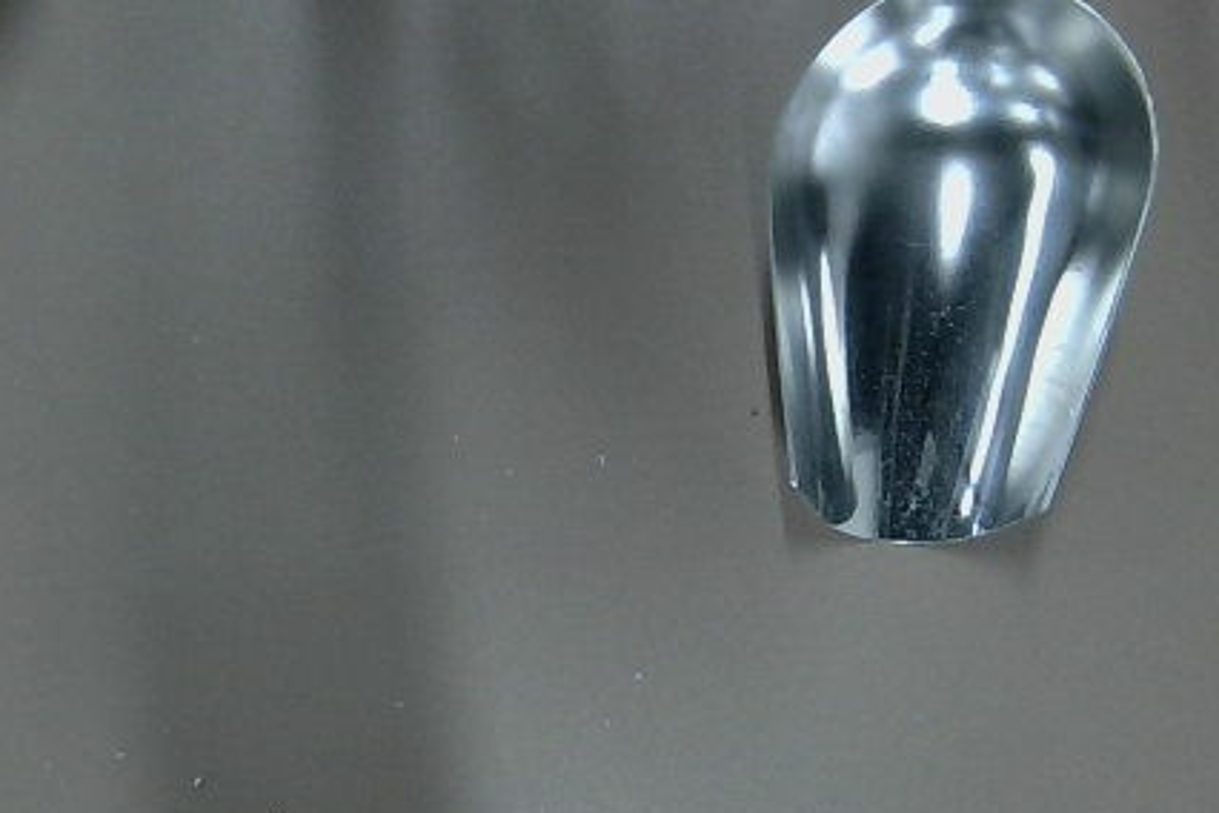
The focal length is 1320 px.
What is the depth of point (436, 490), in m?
0.386
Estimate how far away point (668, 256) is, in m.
0.380
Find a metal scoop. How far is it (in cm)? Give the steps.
Location: (968, 133)
Edges: (773, 183), (1147, 197)
Apparent size = sqrt((1147 - 773)^2 + (197 - 183)^2) = 374 px
True size ≈ 9.4 cm
Distance = focal length * true size / apparent size = 1320 * 9.4 / 374 = 33.2 cm
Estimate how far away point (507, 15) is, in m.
0.384
